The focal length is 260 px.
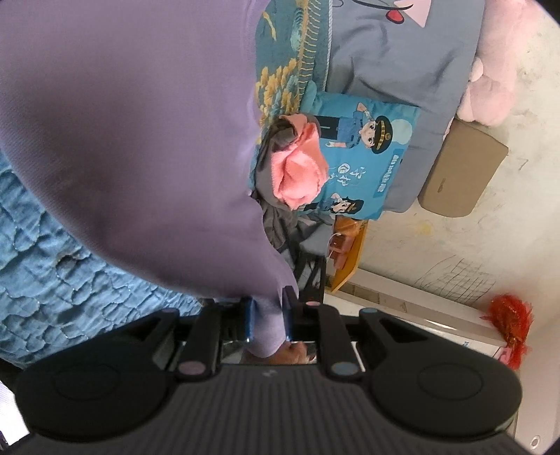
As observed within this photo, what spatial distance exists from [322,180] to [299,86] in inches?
8.09

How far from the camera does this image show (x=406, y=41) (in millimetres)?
468

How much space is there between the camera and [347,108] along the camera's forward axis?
563mm

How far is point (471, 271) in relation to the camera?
1.096 meters

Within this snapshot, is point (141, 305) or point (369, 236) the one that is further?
point (369, 236)

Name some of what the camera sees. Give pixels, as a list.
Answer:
- pale pink plush [490, 77]
- blue quilted bed [42, 252]

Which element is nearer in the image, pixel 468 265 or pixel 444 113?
pixel 444 113

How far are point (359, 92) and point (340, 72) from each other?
7.7 centimetres

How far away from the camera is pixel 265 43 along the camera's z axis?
27.0 cm

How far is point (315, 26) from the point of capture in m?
0.422

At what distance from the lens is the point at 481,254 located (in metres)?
1.009

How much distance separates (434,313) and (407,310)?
0.174 metres

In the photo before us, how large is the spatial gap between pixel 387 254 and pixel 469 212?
0.514 metres

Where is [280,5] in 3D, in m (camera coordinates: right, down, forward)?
(0.018, -0.309, 0.262)

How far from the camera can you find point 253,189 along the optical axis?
43.2 cm

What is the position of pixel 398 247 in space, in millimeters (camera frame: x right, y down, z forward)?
(660, 87, 1206)

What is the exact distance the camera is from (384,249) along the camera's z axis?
1.254 meters

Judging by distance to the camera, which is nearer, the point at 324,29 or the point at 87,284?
the point at 87,284
